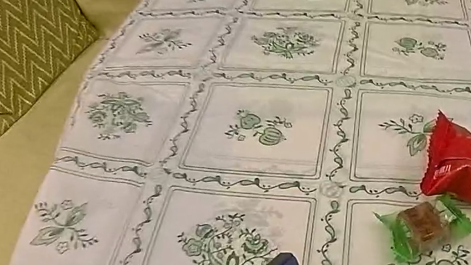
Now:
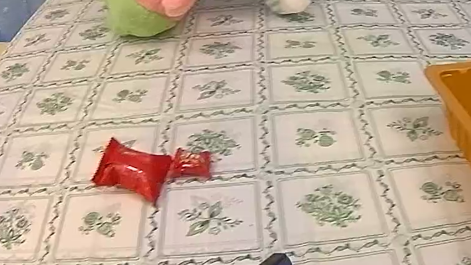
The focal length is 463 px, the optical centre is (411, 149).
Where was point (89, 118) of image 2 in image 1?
[360, 71]
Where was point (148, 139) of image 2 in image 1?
out of view
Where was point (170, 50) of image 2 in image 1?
out of view
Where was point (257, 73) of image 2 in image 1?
out of view
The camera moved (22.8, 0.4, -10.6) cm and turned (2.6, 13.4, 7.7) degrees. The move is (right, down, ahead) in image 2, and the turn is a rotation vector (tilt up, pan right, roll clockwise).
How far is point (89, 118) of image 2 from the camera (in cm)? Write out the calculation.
Match in image 1: (360, 71)
Lens distortion: too large to triangulate
Estimated depth ≈ 40.3 cm
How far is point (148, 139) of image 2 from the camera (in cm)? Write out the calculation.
Match in image 1: out of view, so can't triangulate
Estimated depth ≈ 40.2 cm
